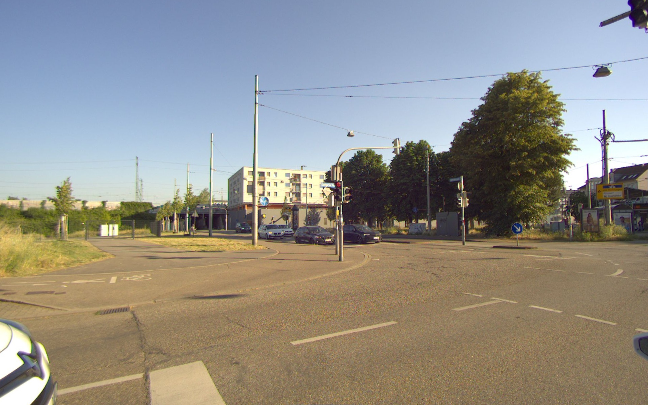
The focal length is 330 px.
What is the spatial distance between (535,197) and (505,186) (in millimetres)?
2850

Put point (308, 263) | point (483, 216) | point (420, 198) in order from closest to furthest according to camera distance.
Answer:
point (308, 263)
point (483, 216)
point (420, 198)

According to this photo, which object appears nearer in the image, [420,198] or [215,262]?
[215,262]

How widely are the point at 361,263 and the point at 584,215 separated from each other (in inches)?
1022

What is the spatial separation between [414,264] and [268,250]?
307 inches

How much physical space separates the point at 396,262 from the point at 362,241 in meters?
11.5

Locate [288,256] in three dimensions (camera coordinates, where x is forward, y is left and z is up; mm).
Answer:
(13910, 1598, -2078)

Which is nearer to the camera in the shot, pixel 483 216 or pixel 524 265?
pixel 524 265

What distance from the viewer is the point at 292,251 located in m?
15.3

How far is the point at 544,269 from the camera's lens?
9396mm

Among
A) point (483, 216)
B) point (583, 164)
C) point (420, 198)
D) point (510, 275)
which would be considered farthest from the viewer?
point (420, 198)

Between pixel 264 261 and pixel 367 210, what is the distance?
4538 cm

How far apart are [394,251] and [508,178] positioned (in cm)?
2339

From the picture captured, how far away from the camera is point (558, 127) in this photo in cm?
3304

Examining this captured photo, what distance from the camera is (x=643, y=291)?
6431 millimetres

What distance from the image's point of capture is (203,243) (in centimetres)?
2038

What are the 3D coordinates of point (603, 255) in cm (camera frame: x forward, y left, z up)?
(1226, -1024, -179)

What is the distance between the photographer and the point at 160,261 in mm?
12284

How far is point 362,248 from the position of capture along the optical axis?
1817 cm

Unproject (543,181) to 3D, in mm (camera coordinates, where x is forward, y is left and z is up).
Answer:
(35693, -23297, 2395)

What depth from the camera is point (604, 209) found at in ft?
113

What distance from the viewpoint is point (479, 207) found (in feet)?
124
